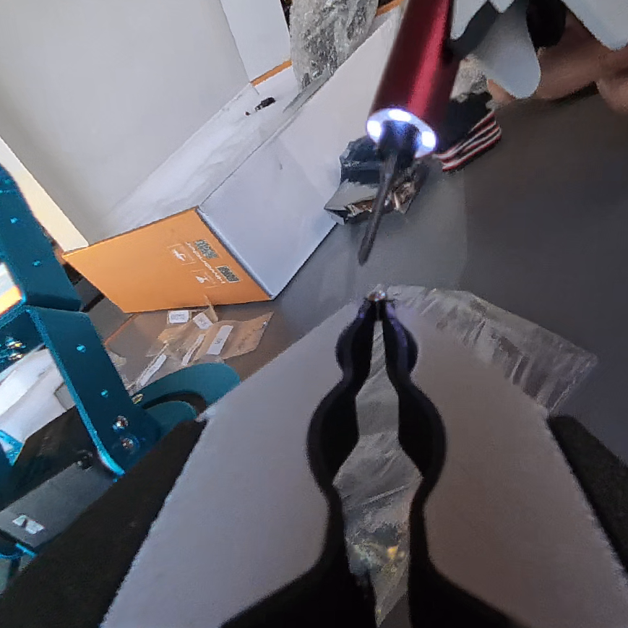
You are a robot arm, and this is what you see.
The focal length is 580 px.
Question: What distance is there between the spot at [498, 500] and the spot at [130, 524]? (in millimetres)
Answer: 49 millimetres.

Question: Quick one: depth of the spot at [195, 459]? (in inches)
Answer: 3.5 inches.

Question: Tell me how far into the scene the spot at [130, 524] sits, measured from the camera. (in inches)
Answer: 3.1 inches.

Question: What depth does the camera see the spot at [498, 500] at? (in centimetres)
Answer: 7.6 centimetres.

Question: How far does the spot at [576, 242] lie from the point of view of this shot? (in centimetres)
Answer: 27.6 centimetres.

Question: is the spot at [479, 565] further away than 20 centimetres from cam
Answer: No.

